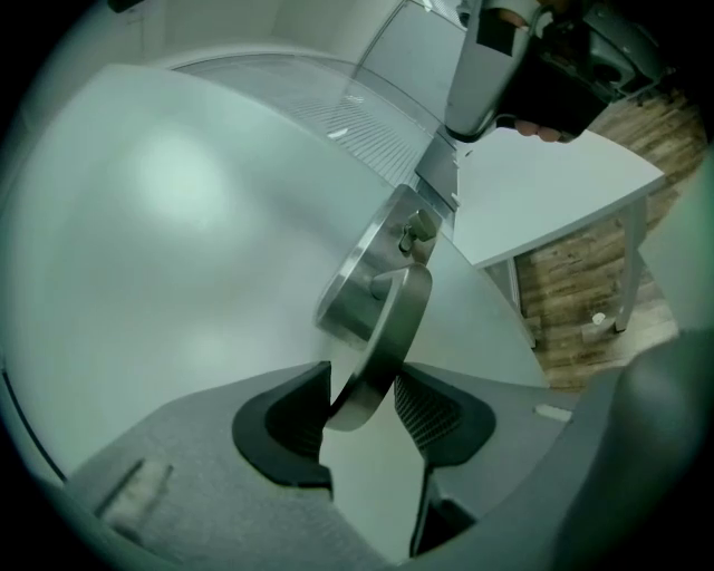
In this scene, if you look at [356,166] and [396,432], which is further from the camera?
[356,166]

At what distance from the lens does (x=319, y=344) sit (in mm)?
273

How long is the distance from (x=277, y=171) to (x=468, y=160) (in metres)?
1.004

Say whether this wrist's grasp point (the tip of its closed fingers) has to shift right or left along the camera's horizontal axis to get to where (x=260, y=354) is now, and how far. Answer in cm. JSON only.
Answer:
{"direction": "left", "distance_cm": 15.8}

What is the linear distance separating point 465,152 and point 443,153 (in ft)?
0.790

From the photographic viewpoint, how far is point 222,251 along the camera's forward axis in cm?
23.4

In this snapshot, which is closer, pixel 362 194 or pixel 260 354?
pixel 260 354

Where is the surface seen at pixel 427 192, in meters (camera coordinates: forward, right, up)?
(0.602, 0.276, 0.365)

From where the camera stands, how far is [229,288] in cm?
22.7

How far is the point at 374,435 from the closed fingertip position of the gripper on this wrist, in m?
0.286

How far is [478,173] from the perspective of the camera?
0.565 metres

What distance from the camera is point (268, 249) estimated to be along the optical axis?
0.904ft

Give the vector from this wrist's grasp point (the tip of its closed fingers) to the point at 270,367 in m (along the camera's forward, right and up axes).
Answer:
(0.116, -0.144, -0.077)

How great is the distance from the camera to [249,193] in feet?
0.917

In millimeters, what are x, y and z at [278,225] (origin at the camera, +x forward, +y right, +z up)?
(296, -155, 110)

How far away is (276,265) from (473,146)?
1.280 m

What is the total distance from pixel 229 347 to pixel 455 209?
77.4cm

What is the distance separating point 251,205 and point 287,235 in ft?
0.317

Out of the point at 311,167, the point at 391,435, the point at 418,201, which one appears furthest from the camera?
the point at 311,167

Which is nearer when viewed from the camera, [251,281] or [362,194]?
[251,281]

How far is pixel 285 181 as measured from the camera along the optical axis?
12.59 inches

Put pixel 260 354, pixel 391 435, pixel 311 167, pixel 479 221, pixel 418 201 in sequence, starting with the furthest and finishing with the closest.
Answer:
pixel 479 221 > pixel 311 167 > pixel 391 435 > pixel 260 354 > pixel 418 201

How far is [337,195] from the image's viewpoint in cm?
37.3

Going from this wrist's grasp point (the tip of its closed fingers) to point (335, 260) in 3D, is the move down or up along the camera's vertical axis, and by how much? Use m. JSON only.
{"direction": "up", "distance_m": 0.099}

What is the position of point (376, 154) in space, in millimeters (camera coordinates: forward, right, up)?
(522, 63, 467)

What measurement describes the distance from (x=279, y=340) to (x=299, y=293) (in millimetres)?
85

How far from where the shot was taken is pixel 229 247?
0.241 meters
